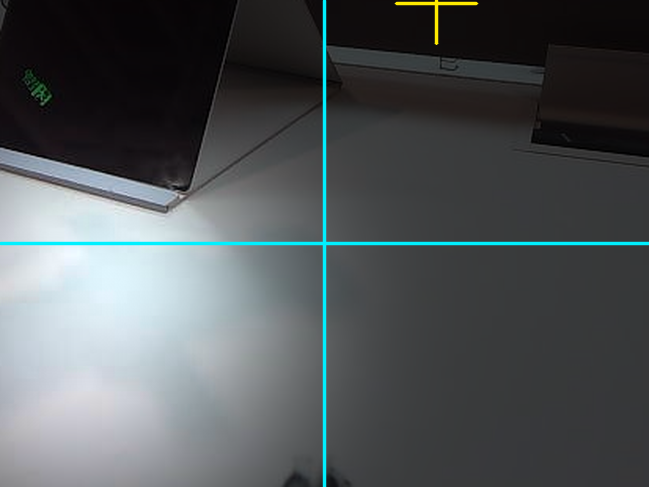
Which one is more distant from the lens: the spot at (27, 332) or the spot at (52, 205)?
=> The spot at (52, 205), by depth.
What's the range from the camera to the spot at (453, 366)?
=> 339 mm from the camera.
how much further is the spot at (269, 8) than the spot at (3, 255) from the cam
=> by 141 mm
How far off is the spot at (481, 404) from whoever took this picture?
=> Depth: 318 mm.
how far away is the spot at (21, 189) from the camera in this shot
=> It's roughly 502 mm from the lens.
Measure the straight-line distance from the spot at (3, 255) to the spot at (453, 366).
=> The distance is about 270 mm.
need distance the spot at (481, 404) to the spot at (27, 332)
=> I get 226 mm.
